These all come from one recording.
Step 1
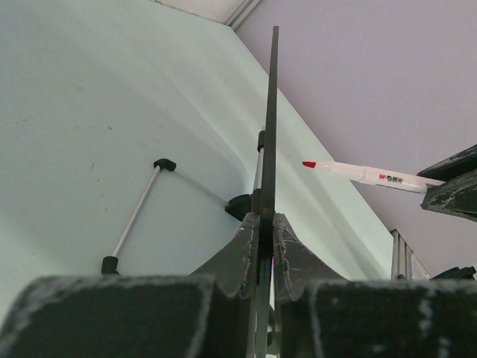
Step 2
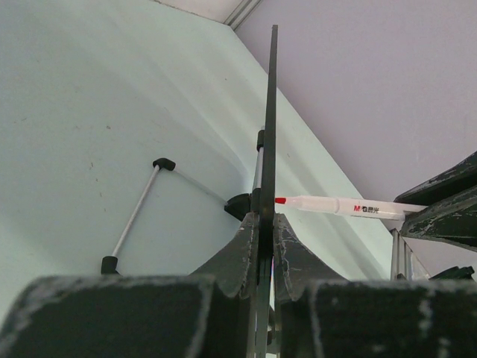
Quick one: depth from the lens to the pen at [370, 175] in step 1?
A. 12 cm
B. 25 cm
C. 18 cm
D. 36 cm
C
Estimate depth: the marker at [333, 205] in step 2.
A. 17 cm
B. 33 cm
A
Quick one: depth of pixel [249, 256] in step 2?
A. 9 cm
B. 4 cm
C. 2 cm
A
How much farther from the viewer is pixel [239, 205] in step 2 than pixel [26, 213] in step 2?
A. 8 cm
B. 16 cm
B
